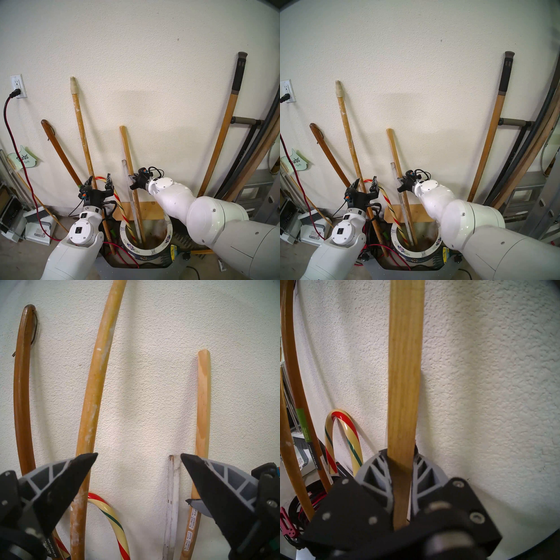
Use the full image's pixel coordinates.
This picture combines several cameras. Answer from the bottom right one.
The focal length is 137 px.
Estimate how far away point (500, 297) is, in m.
0.074
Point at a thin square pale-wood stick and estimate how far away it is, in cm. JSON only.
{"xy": [404, 368], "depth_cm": 8.9}
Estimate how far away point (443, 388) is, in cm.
13.7
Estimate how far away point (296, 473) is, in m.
0.232
